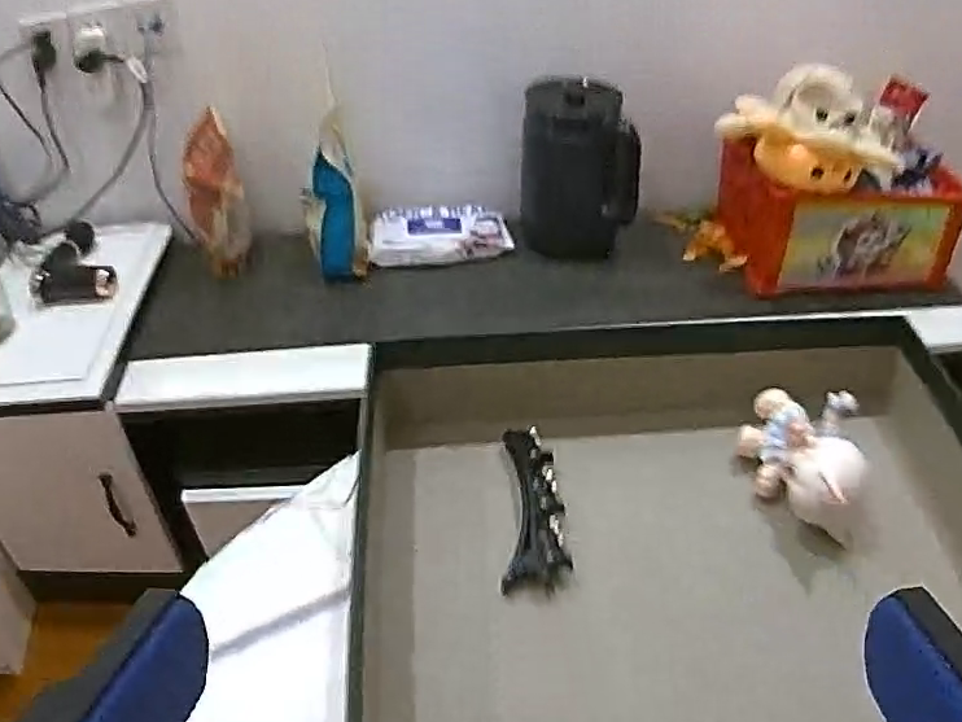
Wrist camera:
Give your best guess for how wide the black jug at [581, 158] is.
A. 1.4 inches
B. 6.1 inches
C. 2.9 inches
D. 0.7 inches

B

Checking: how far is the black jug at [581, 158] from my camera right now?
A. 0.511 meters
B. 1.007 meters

B

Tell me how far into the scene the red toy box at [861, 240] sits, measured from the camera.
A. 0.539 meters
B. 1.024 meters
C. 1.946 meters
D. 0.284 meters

B

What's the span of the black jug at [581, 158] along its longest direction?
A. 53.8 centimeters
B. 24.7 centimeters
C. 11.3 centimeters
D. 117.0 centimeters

B

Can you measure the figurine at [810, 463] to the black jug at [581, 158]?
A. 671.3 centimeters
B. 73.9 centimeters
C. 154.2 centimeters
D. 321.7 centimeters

B

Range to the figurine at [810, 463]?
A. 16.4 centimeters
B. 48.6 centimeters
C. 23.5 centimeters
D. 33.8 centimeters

D

